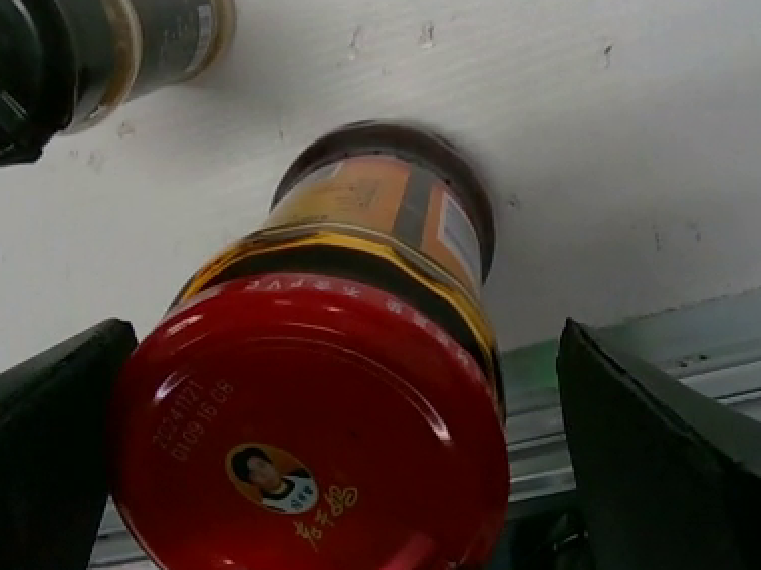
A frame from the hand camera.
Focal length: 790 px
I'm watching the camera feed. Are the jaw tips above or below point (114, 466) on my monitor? above
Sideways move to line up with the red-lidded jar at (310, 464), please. 0.004 m to the left
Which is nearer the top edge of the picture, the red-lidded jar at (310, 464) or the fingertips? the fingertips
